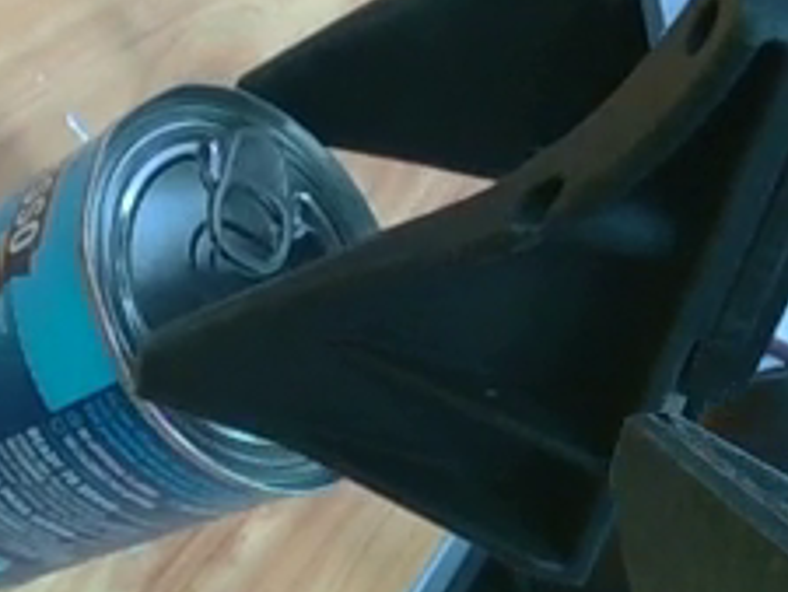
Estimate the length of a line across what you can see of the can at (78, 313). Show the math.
True span ≈ 7.5 cm
Endpoints: (4, 203), (217, 517)
Span in pixels = sqrt((217 - 4)^2 + (517 - 203)^2) = 379 px
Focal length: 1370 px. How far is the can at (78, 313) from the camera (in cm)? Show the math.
Depth = focal length * true span / span in pixels = 1370 * 7.5 / 379 = 27.1 cm
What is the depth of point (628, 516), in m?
0.145
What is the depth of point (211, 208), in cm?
27.4
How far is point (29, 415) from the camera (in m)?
0.261
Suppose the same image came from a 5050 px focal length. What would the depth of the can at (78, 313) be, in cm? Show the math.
Depth = focal length * true span / span in pixels = 5050 * 7.5 / 379 = 99.9 cm
